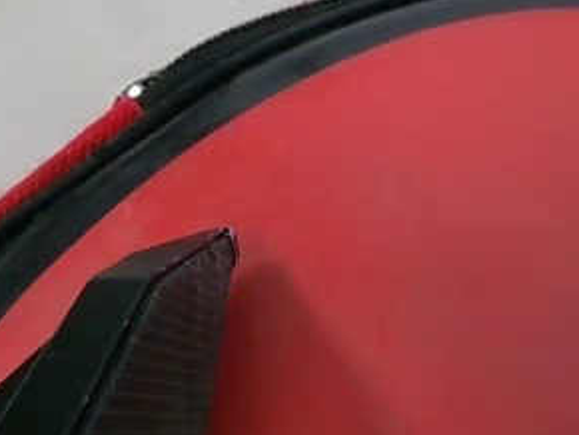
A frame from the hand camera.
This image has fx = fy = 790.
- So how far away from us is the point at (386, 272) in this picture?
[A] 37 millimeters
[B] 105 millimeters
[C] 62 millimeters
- B
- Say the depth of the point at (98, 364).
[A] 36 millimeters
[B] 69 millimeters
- B
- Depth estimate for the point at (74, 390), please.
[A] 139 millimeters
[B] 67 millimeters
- B
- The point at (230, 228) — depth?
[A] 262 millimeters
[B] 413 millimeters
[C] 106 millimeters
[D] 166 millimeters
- C
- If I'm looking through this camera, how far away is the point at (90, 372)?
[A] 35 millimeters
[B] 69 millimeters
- B
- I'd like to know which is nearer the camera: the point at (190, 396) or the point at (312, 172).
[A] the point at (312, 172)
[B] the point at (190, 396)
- B
